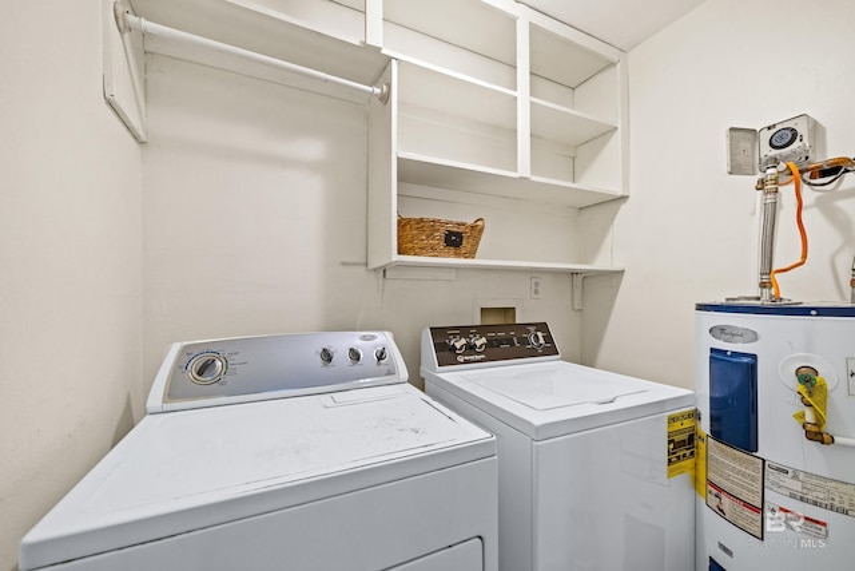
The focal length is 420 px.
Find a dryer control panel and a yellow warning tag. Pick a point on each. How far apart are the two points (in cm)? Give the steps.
Dryer control panel: pixel (273, 367), depth: about 113.1 cm
Yellow warning tag: pixel (680, 443), depth: about 113.9 cm
Offset in the image plane: about 113.1 cm
Depth offset = 113.9 - 113.1 = 0.8 cm
Distance = sqrt(offset in the image plane^2 + depth offset^2) = sqrt(113.1^2 + 0.8^2) = 113.1 cm
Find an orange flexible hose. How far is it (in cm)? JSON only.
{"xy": [800, 232], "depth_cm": 119.1}
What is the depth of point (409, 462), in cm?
77.0
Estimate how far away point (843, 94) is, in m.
1.173
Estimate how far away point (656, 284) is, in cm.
165.4
